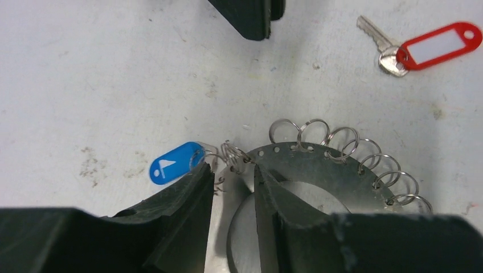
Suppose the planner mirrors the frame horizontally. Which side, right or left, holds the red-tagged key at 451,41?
left
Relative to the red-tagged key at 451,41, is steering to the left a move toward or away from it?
away from
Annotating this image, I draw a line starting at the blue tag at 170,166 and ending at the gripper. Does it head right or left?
right
